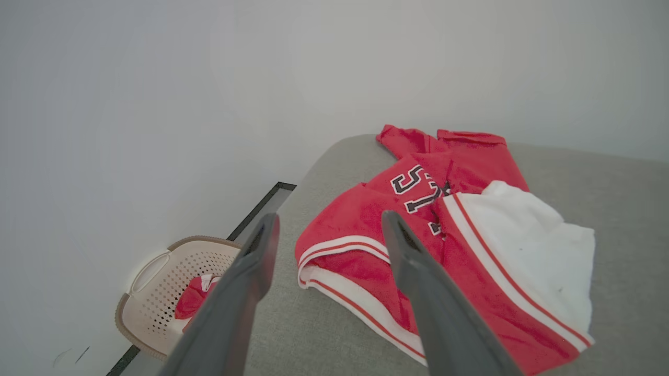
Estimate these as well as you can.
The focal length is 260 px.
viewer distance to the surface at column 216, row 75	66.6 centimetres
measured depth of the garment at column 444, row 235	25.7 centimetres
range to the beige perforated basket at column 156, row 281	61.0 centimetres
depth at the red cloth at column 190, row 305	66.2 centimetres
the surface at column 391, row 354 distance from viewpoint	20.7 centimetres
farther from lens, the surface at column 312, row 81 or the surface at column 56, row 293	The surface at column 312, row 81
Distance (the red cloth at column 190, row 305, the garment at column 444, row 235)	68.3 centimetres
